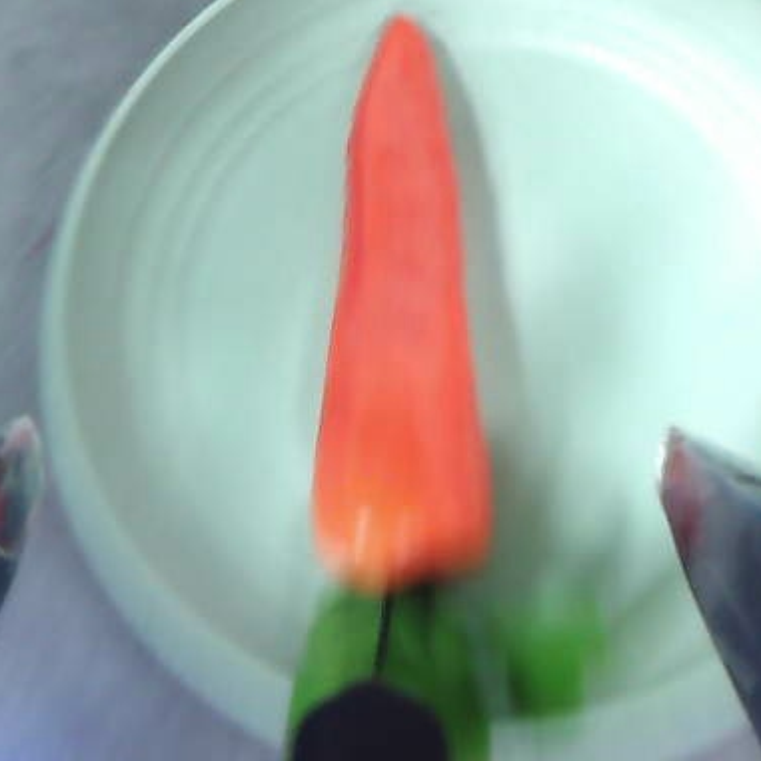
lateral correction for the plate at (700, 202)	right
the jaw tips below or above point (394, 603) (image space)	above
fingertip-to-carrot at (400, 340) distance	6 cm
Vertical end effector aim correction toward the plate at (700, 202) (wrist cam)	up
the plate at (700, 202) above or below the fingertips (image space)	above
